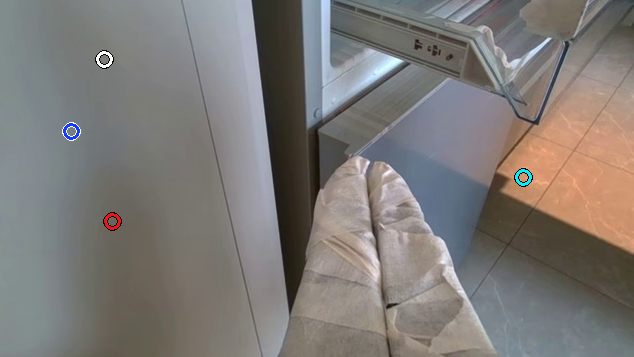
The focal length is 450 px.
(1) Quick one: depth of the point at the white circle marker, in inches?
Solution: Looking through the camera, the point at the white circle marker is about 11.7 inches away.
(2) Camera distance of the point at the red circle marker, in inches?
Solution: The point at the red circle marker is at a depth of 14.2 inches.
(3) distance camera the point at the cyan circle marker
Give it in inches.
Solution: The point at the cyan circle marker has a depth from the camera of 61.8 inches.
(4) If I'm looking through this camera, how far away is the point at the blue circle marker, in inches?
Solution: The z-distance from the camera to the point at the blue circle marker is 11.9 inches.
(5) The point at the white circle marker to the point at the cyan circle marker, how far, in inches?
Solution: The straight-line distance between the point at the white circle marker and the point at the cyan circle marker is 60.3 inches.
